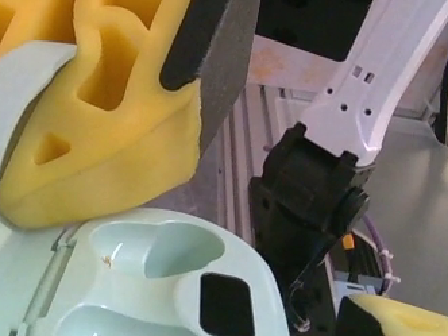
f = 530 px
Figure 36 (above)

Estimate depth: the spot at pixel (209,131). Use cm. ~10.6 cm
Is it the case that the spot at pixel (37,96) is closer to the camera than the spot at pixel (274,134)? yes
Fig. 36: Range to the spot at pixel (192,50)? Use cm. ~8.0 cm
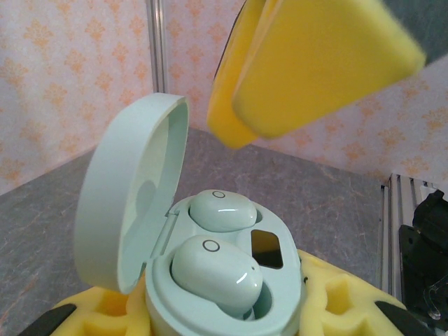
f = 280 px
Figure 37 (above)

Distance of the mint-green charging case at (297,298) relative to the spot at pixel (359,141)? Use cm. ~74.0 cm
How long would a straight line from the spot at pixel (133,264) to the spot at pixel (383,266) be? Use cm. ~50.4 cm
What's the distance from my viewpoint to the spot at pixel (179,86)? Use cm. ~89.7 cm
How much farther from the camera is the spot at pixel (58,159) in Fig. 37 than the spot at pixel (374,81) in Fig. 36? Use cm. 24.7 cm
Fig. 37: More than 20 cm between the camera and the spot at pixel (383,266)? yes
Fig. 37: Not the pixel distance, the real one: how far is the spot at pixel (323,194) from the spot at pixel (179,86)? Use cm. ~56.4 cm
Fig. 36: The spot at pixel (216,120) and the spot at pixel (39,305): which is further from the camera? the spot at pixel (216,120)
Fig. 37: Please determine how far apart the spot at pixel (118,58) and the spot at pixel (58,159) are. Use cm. ~31.2 cm
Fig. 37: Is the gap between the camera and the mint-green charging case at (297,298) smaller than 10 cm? yes
